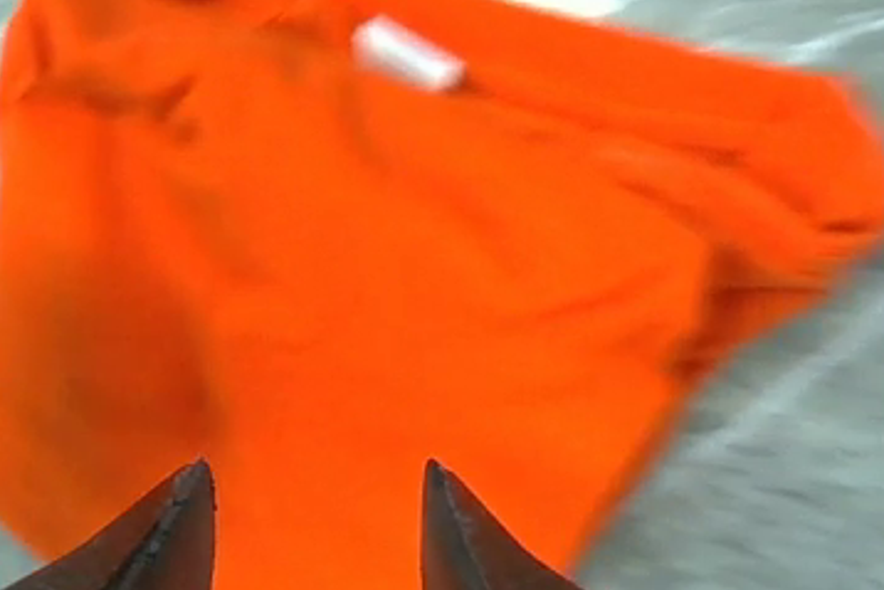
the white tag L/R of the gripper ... right
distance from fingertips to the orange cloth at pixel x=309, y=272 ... 10 centimeters
